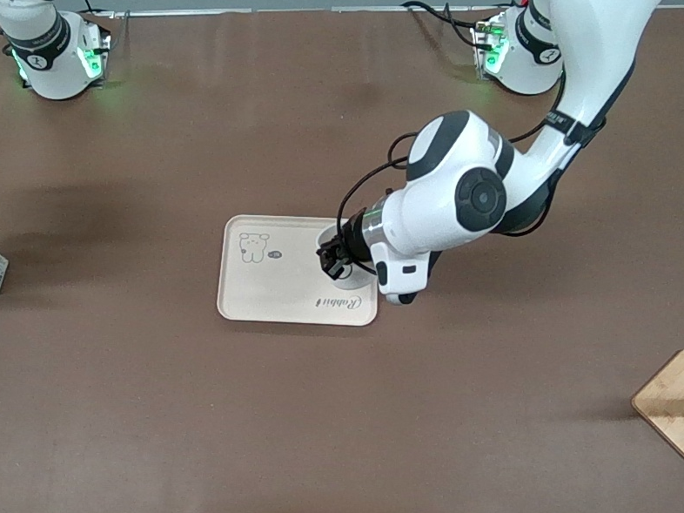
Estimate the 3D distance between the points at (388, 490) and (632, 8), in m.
0.78
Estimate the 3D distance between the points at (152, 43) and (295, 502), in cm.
104.0
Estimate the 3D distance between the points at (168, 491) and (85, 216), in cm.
57.1
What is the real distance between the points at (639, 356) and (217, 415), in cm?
78.3
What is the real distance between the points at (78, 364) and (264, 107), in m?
0.66
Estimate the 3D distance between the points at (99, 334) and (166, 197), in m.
0.31
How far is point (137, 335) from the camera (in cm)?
109.6
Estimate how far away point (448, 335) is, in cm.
107.8
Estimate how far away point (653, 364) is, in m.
1.05
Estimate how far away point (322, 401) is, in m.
1.04
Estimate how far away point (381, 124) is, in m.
1.25
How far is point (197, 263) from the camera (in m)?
1.14
